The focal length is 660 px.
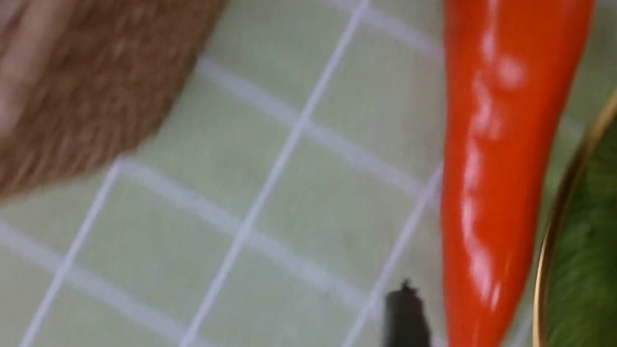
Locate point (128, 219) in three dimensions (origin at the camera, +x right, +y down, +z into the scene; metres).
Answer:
(-0.062, 0.016, 0.227)

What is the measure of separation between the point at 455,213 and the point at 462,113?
31 millimetres

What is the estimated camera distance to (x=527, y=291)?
22.2 centimetres

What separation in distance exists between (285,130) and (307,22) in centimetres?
3.7

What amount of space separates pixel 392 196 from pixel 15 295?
13.5 cm

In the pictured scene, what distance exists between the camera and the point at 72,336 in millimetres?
229

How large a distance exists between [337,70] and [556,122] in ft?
0.23

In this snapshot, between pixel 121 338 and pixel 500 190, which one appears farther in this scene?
pixel 121 338

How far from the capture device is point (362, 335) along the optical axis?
227 millimetres

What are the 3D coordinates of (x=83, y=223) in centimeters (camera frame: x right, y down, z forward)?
(-7.8, 1.7, 22.7)

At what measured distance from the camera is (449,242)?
20.8 centimetres

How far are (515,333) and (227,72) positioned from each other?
13.0 cm

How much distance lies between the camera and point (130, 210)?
0.745 ft

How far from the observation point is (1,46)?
100 millimetres

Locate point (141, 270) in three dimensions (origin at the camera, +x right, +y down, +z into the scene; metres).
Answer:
(-0.058, 0.033, 0.228)

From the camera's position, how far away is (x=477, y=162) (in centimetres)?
19.9

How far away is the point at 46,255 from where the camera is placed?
0.23 metres

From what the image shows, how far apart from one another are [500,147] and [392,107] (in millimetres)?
42

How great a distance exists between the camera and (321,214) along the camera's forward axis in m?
0.23

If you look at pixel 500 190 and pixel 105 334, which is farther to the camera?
pixel 105 334
